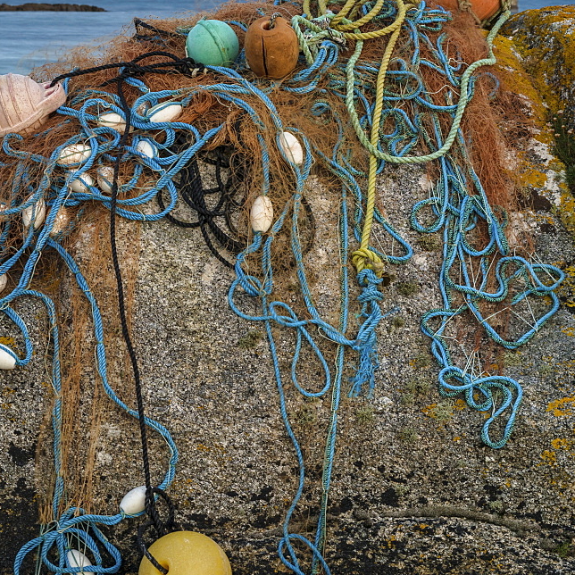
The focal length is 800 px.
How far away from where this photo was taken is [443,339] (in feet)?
12.6

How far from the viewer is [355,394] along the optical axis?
3.69 m

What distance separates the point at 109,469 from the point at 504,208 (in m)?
2.35

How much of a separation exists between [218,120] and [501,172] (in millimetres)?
1515

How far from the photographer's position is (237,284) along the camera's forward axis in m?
3.74

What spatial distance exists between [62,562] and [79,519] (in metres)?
0.21

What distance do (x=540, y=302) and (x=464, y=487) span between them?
3.36ft

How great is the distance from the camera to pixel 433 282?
13.0 ft

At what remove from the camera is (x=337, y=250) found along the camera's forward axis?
394 centimetres

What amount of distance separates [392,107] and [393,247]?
2.48 feet

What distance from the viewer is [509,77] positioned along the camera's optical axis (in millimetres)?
4890

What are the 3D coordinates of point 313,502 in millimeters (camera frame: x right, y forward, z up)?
(119, 3586, -966)

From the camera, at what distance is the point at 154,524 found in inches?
134

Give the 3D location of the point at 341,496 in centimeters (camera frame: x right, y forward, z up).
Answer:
(24, 358, -94)

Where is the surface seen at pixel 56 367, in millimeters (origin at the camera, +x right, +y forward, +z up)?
(-1050, 3598, -363)

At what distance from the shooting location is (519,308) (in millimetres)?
3987

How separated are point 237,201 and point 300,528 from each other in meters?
1.56

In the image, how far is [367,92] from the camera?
4286 millimetres
